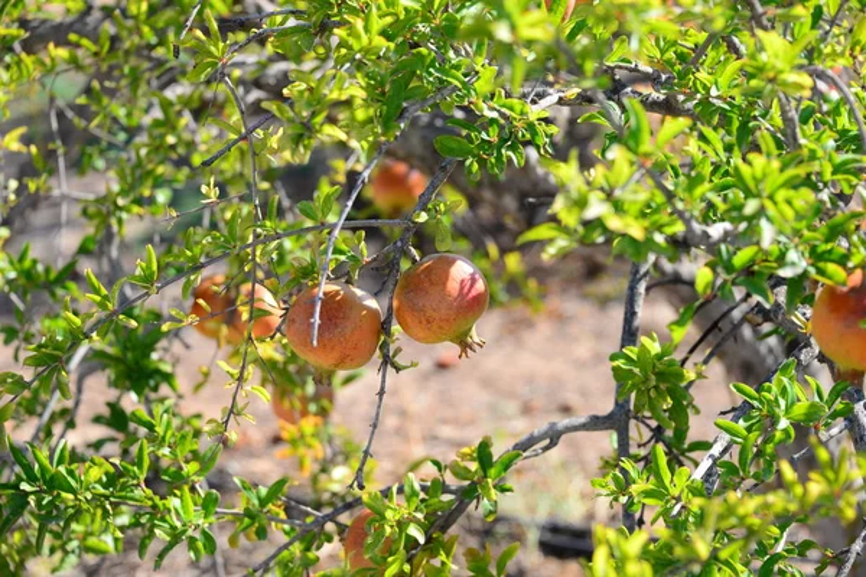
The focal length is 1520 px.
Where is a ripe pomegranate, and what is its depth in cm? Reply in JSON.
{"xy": [442, 302], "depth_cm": 120.5}
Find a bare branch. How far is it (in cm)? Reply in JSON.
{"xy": [388, 315], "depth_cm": 123.2}
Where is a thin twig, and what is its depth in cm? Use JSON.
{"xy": [253, 254], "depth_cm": 120.8}
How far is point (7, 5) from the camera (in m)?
1.491
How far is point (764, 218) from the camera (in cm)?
95.9
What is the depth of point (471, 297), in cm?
122.8
